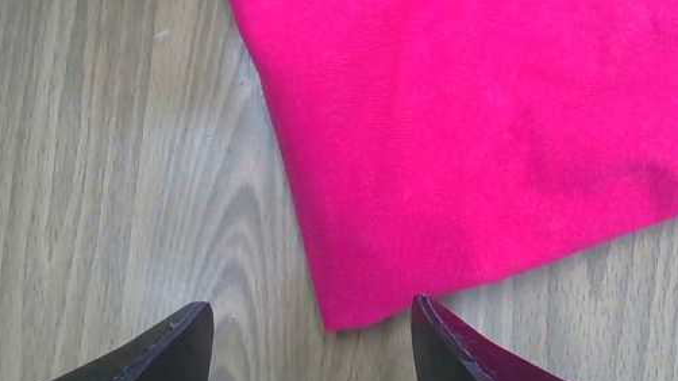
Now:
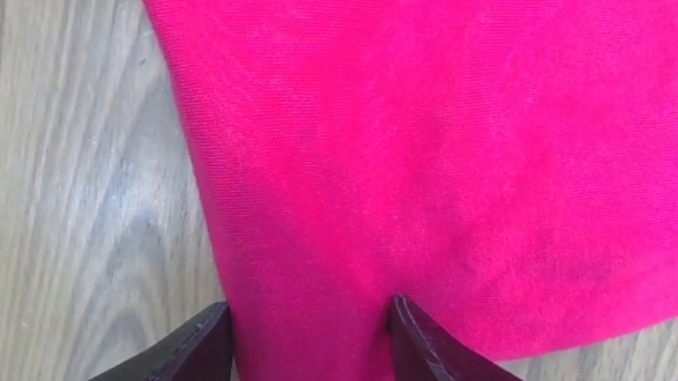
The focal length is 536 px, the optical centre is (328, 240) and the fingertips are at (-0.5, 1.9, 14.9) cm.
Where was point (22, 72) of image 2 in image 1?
[161, 98]
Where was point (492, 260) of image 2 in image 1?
[504, 187]
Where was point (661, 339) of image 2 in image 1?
[653, 254]
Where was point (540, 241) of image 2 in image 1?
[537, 166]
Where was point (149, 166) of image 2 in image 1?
[247, 153]
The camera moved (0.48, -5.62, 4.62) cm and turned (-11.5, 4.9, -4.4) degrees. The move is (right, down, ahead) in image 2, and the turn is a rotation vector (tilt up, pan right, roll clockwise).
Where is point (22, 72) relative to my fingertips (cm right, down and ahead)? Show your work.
Same point in image 1: (161, 98)
Lens distortion: small
Without the rotation = (161, 98) rotated by (11.5, -4.9, 4.4) degrees = (110, -48)
Parallax in y = -48 - 72 = -120 px
Pixels from centre = -48 - 240 = -288 px
Depth = (focal length * move down - pixels from centre * move ahead) / parallax = (536 * (-5.62) - (-288) * 4.62) / (-120) = (-3012.32 - (-1330.56)) / (-120) = -1681.76 / (-120) = 14.0 cm
Right of the camera = (x - centre x) * depth / focal length = (22 - 328) * 14.0 / 536 = -8.0 cm
Down from the camera = (y - centre y) * depth / focal length = (72 - 240) * 14.0 / 536 = -4.4 cm
From the fingertips = (right, down, depth) - fingertips = (-8.0, -4.4, 14.0) - (-0.5, 1.9, 14.9) = (-7.5, -6.3, -0.9) cm
If I closed now, would that point be between the fingertips? no
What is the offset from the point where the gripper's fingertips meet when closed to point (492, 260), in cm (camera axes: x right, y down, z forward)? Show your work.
Same point in image 1: (504, 187)
Lens distortion: small
Without the rotation = (504, 187) rotated by (11.5, -4.9, 4.4) degrees = (468, 90)
Parallax in y = 90 - 260 = -170 px
Pixels from centre = 90 - 240 = -150 px
Depth = (focal length * move down - pixels from centre * move ahead) / parallax = (536 * (-5.62) - (-150) * 4.62) / (-170) = (-3012.32 - (-693)) / (-170) = -2319.32 / (-170) = 13.6 cm
Right of the camera = (x - centre x) * depth / focal length = (492 - 328) * 13.6 / 536 = 4.2 cm
Down from the camera = (y - centre y) * depth / focal length = (260 - 240) * 13.6 / 536 = 0.5 cm
From the fingertips = (right, down, depth) - fingertips = (4.2, 0.5, 13.6) - (-0.5, 1.9, 14.9) = (4.7, -1.4, -1.3) cm
If I closed now, would that point be between the fingertips? no
